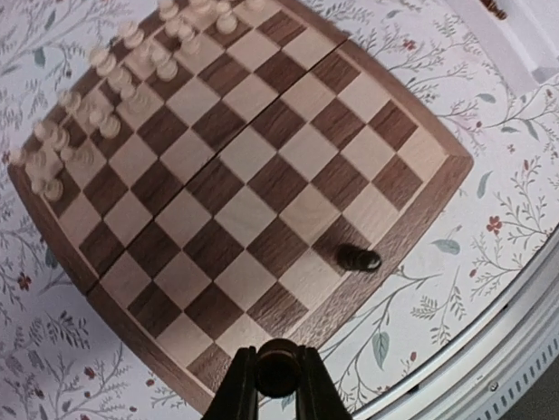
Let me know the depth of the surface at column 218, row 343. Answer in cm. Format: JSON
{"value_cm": 19.4}
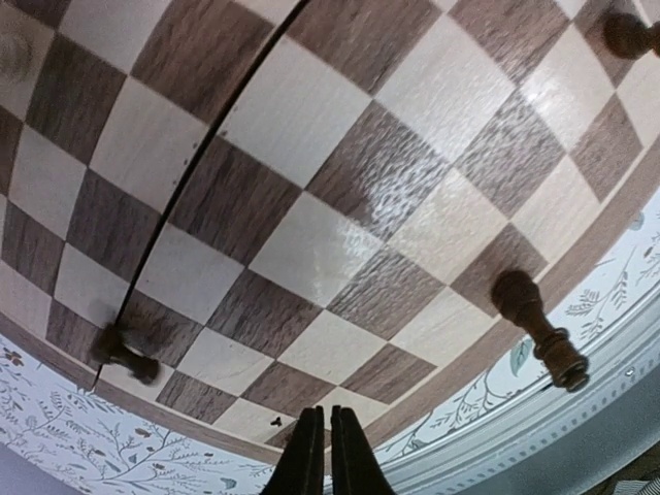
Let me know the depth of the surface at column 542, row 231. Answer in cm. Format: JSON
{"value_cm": 10.7}
